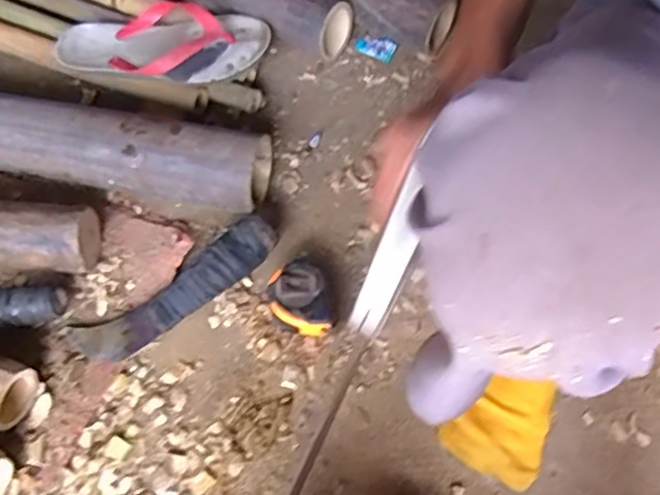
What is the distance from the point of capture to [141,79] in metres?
0.664

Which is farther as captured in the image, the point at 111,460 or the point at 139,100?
the point at 139,100

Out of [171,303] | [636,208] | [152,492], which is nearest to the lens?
[636,208]

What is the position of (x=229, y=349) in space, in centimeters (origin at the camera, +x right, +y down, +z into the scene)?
(-9.3, 9.4, 57.7)

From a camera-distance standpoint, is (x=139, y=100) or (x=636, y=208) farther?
(x=139, y=100)

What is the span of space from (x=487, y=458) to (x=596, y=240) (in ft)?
1.299

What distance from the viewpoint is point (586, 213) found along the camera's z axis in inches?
6.07

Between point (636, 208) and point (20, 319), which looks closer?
point (636, 208)

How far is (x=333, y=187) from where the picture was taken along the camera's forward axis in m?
0.656

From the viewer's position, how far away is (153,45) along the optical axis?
2.253ft

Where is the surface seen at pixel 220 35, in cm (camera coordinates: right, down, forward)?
(-11.7, -22.7, 67.4)

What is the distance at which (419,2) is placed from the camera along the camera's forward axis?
68.0 cm

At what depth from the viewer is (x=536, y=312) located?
0.568 feet

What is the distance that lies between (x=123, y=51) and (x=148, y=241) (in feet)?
0.713

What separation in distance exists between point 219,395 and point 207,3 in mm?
446

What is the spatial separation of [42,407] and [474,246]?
1.606 ft

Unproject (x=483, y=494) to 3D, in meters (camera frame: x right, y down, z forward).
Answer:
(0.127, 0.204, 0.508)

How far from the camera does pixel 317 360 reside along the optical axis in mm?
567

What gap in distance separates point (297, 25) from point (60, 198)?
0.314 metres

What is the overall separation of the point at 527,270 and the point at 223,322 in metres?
0.454

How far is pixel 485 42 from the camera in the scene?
0.407m

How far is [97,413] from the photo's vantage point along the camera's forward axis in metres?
0.547

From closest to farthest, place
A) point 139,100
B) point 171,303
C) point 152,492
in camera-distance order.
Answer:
point 152,492
point 171,303
point 139,100
